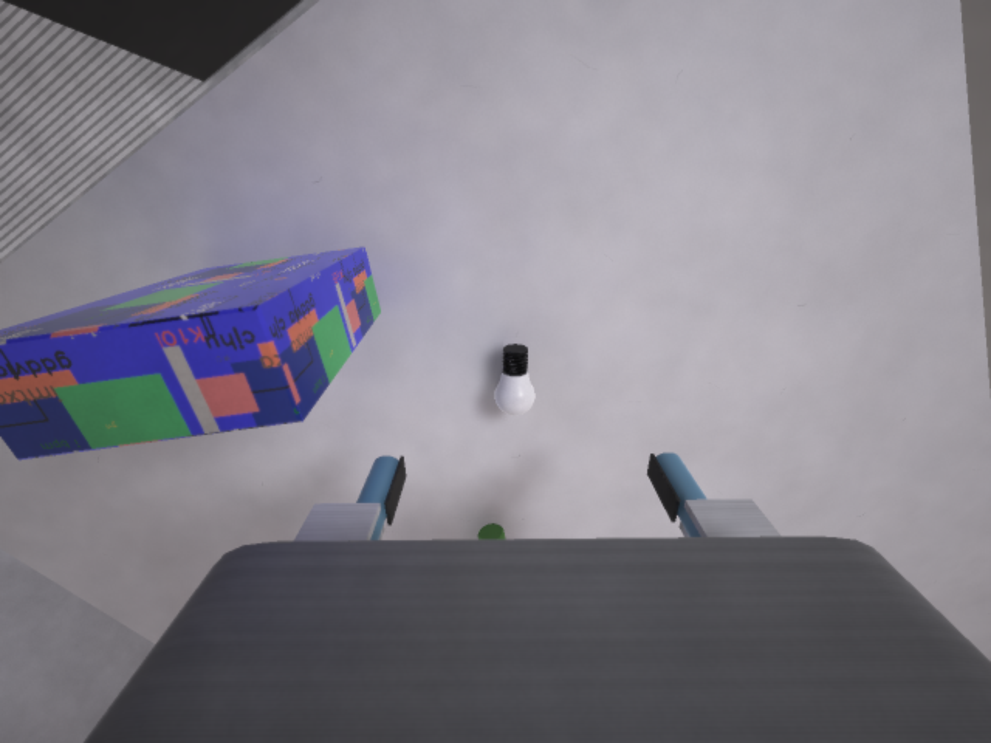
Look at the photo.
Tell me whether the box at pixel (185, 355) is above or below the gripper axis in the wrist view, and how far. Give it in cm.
up by 6.5 cm
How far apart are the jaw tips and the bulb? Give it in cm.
4.4 cm
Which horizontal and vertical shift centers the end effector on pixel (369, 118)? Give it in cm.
left by 6.1 cm, up by 12.1 cm
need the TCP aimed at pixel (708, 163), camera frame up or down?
up
